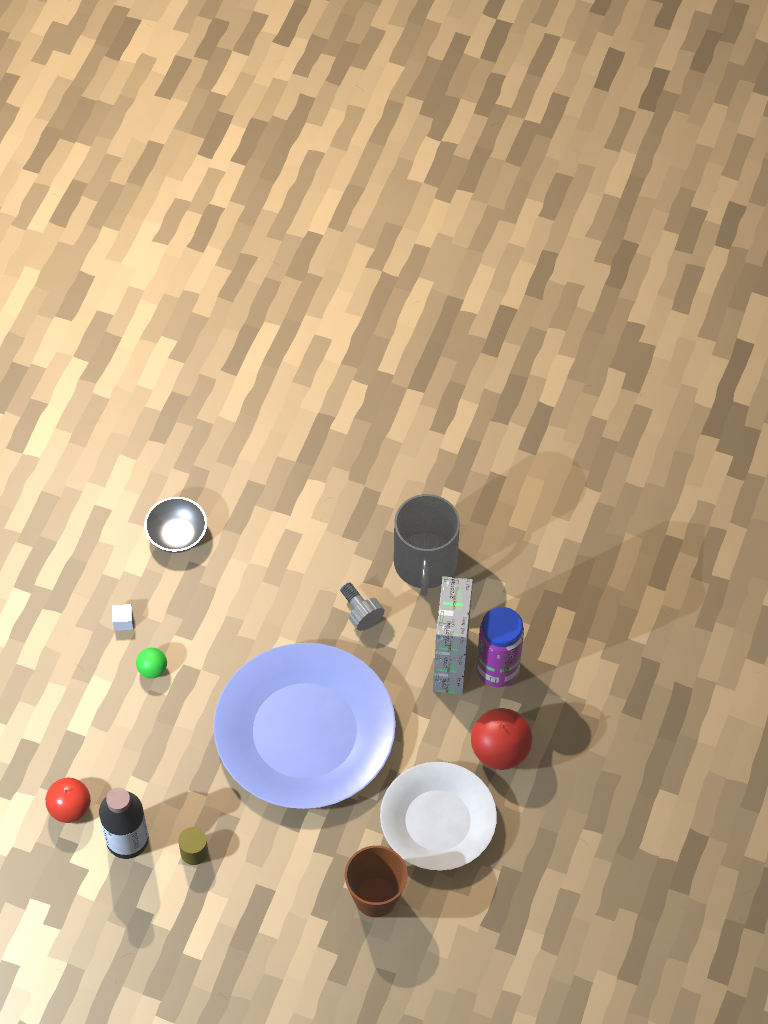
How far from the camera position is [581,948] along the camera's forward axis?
311.9 centimetres

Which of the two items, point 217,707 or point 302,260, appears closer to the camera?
point 217,707

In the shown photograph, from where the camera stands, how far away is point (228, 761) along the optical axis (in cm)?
322.4

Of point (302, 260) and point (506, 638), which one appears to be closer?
point (506, 638)

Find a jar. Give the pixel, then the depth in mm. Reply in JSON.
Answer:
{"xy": [500, 647], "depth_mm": 3200}

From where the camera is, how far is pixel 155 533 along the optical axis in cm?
341.2

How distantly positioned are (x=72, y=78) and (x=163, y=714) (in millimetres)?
1137

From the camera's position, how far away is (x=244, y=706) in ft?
10.753

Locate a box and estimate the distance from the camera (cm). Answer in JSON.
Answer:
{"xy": [452, 634], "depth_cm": 315.0}

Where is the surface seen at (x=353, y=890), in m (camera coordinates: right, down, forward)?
(-0.040, 0.495, 3.126)

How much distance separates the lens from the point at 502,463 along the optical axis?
3.484 metres

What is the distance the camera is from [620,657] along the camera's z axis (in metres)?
3.329

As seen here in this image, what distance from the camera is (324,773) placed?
3.235 metres

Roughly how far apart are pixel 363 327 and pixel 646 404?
17.34 inches

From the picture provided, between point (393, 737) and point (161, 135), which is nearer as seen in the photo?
point (393, 737)

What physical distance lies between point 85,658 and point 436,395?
65.7 cm

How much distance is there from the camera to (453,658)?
3.206 meters

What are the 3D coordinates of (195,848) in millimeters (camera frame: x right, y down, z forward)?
(-248, 442, 3140)

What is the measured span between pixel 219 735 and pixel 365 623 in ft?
0.857
